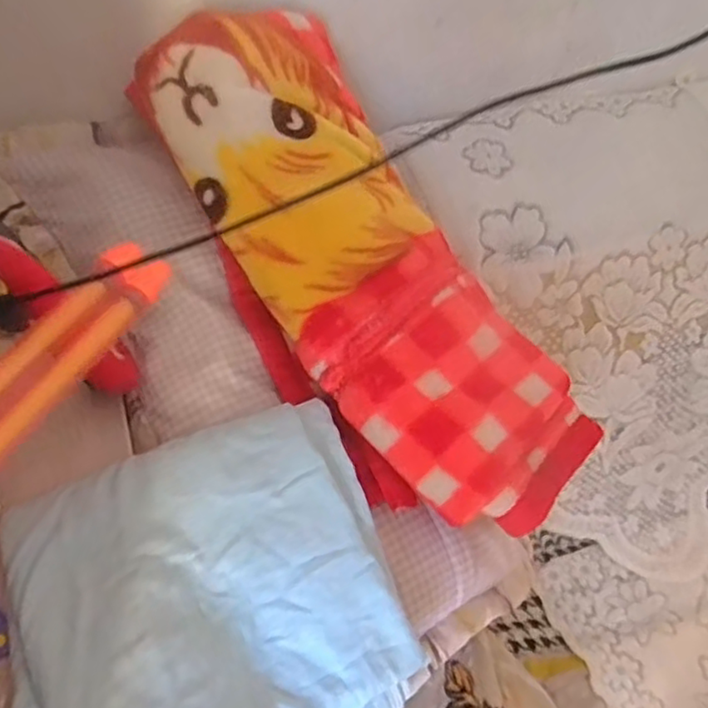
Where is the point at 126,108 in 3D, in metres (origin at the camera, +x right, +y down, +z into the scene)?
(-0.268, -0.288, 0.784)

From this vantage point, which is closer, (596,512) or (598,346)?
(598,346)

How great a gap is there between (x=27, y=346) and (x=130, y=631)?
22.5cm

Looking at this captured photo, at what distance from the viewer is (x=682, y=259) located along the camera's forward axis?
92.2cm

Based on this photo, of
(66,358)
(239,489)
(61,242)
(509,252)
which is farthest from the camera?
(509,252)

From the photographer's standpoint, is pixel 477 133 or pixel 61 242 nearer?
pixel 61 242

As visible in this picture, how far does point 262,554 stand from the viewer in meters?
0.536

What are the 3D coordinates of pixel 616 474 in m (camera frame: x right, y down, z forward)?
(0.394, 0.182, 0.987)

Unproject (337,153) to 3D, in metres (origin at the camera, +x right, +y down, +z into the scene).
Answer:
(-0.017, -0.195, 0.652)

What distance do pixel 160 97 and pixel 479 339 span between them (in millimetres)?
387

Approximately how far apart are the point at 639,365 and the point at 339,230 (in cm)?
52.5

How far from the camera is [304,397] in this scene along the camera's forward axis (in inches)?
25.64

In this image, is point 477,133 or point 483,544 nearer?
point 483,544

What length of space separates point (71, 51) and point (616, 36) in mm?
713

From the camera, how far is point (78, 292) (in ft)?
1.629

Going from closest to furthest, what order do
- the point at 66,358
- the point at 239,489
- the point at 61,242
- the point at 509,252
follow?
the point at 66,358
the point at 239,489
the point at 61,242
the point at 509,252

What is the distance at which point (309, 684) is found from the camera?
509mm

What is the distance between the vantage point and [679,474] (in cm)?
105.2

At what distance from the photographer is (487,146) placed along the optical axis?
864 millimetres

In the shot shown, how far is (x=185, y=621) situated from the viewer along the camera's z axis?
19.65 inches

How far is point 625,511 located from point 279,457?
68.3 cm

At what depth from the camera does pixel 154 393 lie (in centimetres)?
63.9

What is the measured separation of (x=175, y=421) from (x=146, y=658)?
0.220m
